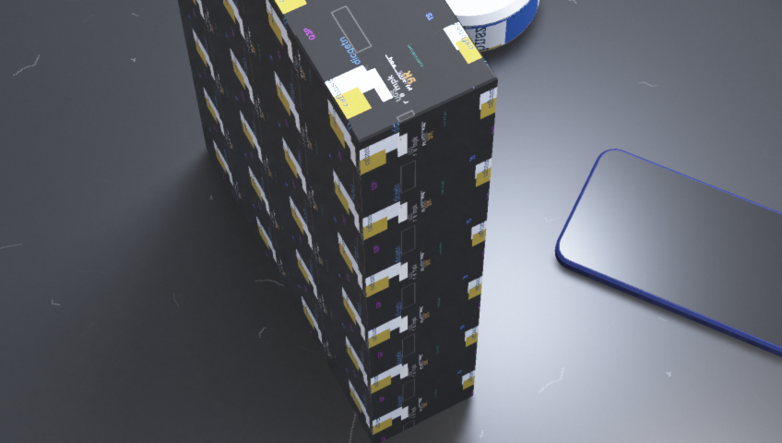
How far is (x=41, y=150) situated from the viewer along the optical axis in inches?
39.12

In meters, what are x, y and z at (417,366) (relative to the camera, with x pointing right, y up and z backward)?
(0.012, -0.068, -0.852)

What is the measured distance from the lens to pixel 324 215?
768 millimetres

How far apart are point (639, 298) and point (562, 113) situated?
0.12m

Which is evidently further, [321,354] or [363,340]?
[321,354]

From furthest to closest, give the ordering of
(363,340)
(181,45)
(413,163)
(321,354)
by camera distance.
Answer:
(181,45), (321,354), (363,340), (413,163)

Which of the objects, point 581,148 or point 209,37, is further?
point 581,148

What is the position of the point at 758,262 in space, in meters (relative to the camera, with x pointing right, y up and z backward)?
(0.191, -0.021, -0.948)

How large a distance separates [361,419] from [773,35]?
32.8 cm

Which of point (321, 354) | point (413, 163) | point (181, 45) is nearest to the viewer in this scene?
point (413, 163)

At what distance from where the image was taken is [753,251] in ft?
3.12

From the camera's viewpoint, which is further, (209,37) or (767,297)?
(767,297)

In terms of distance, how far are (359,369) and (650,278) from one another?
0.589 feet

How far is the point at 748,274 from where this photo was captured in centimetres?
94.5

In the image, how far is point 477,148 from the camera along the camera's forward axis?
69.8 cm

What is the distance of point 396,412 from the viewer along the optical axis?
888mm

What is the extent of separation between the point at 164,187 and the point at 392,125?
1.156ft

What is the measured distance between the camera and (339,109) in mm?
656

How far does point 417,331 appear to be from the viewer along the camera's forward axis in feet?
2.68

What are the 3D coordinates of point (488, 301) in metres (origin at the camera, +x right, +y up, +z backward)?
(0.051, -0.041, -0.948)

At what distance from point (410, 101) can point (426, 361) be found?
0.736 feet

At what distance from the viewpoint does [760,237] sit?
3.133ft

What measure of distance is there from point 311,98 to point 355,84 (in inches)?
1.37
